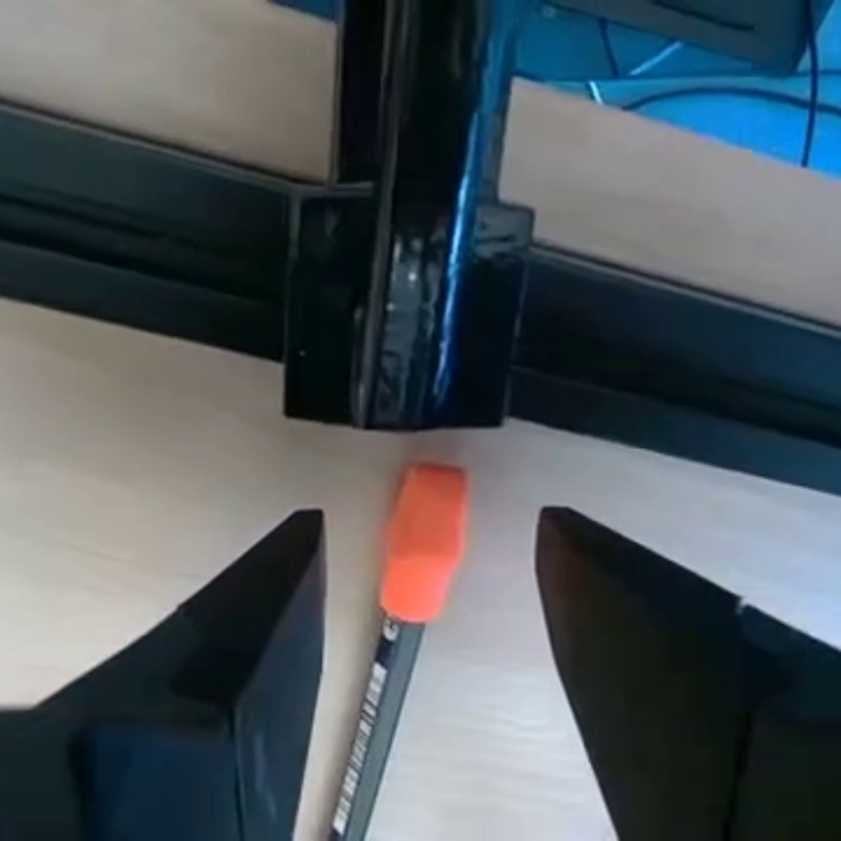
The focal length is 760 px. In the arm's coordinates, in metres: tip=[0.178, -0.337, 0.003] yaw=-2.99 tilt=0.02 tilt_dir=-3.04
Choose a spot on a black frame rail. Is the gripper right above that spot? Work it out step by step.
Black frame rail: pixel (384, 213)
Spot straight below the gripper: (427, 538)
Error right in the picture ≈ -0.009 m
Error up in the picture ≈ 0.049 m
Picture right, in the arm's axes = (cos(yaw), sin(yaw)) = (cos(-2.99), sin(-2.99)) = (-0.989, -0.151)
Picture up, in the arm's axes = (-sin(yaw), cos(yaw)) = (0.151, -0.989)
Move = error right × picture right + error up × picture up = -0.009 × (-0.989, -0.151) + 0.049 × (0.151, -0.989) = (0.016, -0.047) m
Goal = tip + move = (0.178, -0.337) + (0.016, -0.047) = (0.194, -0.384) m
Length of the move = √(0.016² + (-0.047)²) = 0.050 m
Lined up (within 0.02 m)? 0.050 ≥ 0.02, so no
